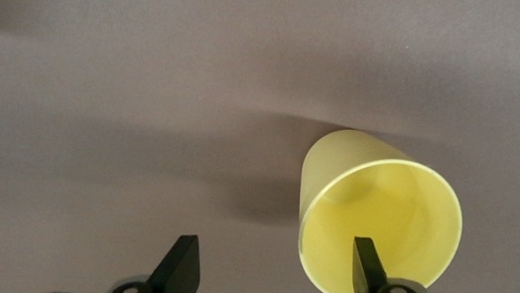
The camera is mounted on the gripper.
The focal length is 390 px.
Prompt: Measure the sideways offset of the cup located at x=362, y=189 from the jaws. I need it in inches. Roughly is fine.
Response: right by 2

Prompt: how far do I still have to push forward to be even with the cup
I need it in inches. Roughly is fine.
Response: 3

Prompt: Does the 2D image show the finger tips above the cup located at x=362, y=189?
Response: no

